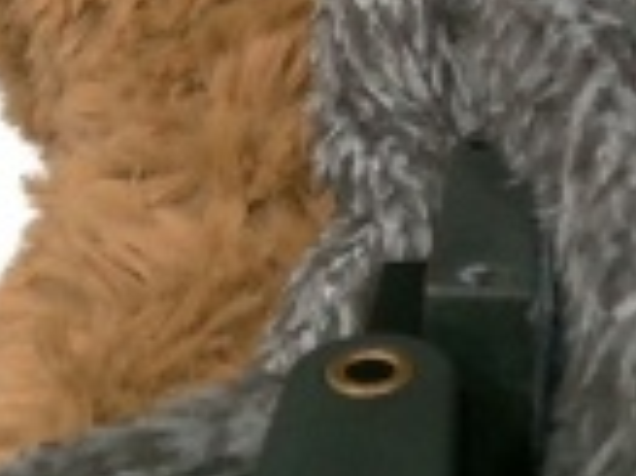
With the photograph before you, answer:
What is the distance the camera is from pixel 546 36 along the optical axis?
0.09 m

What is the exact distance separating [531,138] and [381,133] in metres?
0.02

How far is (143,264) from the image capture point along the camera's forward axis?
0.16 m

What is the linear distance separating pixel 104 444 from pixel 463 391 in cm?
3.2

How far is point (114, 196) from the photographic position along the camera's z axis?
0.562ft

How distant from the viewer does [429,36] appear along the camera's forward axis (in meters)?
0.11

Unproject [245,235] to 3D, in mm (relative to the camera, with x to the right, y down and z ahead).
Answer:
(-10, -1, 161)

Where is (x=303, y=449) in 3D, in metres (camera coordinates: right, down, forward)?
(0.000, 0.012, 0.066)

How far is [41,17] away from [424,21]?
86mm

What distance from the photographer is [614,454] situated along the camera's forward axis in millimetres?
70

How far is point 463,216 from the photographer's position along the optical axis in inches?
3.33

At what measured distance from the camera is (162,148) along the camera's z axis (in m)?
0.17

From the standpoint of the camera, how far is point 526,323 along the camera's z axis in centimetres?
7.5

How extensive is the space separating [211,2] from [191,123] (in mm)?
20

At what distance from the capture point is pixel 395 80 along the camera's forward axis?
0.11 m

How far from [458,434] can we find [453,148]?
1.36 inches

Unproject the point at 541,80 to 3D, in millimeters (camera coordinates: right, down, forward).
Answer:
(19, -14, 89)
